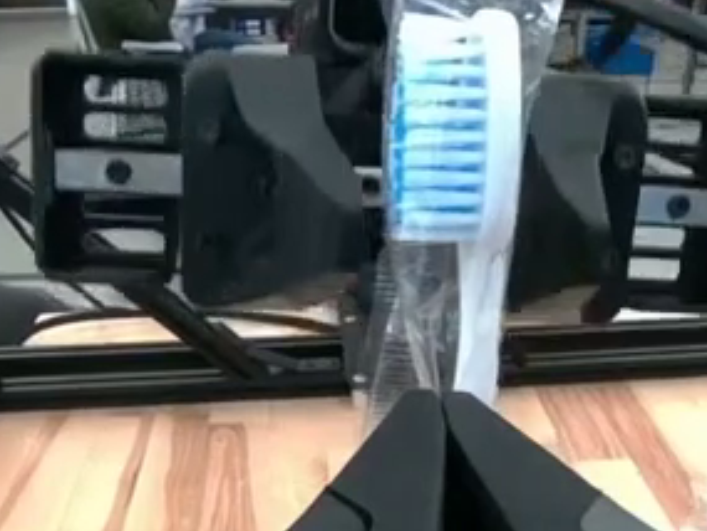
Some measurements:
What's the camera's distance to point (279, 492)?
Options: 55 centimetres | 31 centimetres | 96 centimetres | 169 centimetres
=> 55 centimetres
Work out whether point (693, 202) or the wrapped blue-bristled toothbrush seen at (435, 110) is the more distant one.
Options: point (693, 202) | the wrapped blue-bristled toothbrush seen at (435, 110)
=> point (693, 202)
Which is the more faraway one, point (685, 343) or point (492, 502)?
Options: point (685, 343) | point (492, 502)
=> point (685, 343)
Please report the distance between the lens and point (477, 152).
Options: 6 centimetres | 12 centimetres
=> 12 centimetres
